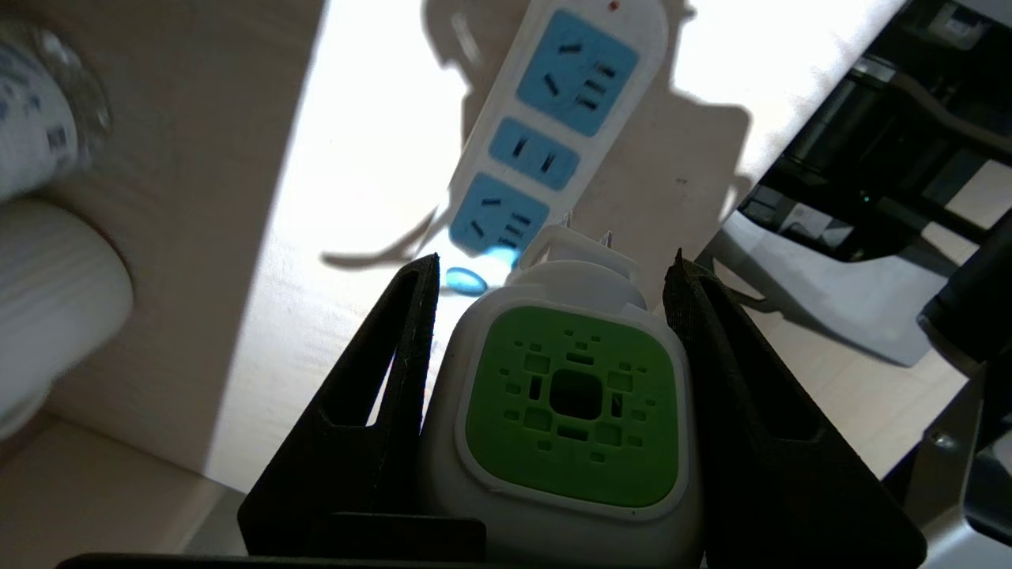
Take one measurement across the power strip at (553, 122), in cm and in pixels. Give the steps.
Physical size ≈ 5.2 cm
Opposite edges: (489, 93), (610, 148)
Apparent size = √((610 − 489)² + (148 − 93)²) = 133 px
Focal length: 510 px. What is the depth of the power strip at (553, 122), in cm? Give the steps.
Depth = focal length × physical size / apparent size = 510 × 5.2 / 133 = 19.9 cm
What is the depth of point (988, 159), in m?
0.70
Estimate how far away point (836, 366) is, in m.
1.00
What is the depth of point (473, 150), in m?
0.21
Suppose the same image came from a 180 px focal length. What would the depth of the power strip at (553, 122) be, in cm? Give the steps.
Depth = focal length × physical size / apparent size = 180 × 5.2 / 133 = 7.0 cm
